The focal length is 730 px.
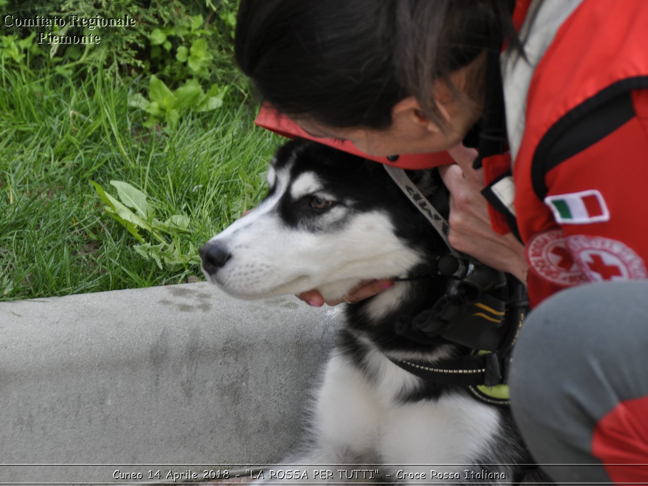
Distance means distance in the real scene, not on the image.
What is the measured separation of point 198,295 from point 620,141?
1.59 m

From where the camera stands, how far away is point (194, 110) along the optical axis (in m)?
3.44

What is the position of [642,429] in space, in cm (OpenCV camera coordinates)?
(48, 28, 110)

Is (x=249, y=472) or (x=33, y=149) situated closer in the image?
(x=249, y=472)

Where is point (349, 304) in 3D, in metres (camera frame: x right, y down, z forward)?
(0.07, 0.18, 2.08)

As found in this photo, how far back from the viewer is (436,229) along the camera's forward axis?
177cm

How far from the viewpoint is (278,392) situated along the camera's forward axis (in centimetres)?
235

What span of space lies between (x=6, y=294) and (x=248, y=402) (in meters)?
0.82

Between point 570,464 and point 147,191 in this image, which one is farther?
point 147,191

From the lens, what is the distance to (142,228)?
2712 millimetres

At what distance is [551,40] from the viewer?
120 cm

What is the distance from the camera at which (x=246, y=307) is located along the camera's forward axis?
2.33 m

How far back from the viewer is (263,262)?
1764 mm

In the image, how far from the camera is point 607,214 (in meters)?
1.10

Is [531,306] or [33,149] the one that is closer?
[531,306]

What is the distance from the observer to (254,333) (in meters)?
2.27

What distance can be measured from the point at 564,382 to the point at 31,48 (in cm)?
302

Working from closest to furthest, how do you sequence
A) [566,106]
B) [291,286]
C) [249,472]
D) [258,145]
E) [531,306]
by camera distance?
1. [566,106]
2. [531,306]
3. [291,286]
4. [249,472]
5. [258,145]

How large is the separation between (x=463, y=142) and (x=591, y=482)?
70 cm

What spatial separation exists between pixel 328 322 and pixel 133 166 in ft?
3.57

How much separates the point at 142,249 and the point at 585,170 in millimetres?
1839

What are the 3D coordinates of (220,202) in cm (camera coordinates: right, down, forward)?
(-42, -16, 293)

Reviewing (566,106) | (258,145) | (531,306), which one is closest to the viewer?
(566,106)
